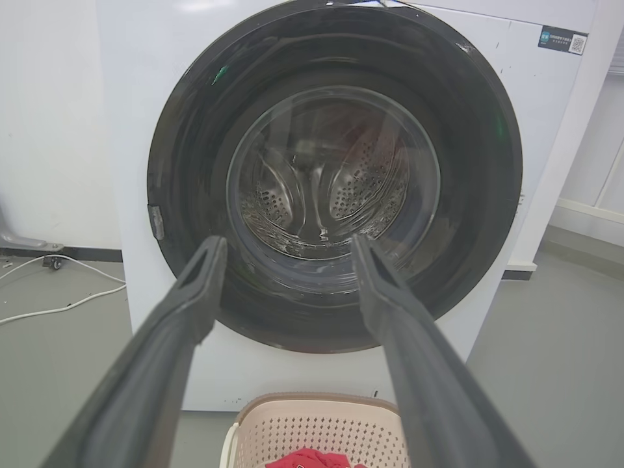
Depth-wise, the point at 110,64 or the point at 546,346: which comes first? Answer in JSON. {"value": "point at 110,64"}
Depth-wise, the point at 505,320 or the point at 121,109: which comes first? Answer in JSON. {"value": "point at 121,109"}
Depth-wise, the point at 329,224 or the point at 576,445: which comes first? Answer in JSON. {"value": "point at 329,224"}
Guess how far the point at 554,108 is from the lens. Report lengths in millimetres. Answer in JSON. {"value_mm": 429}
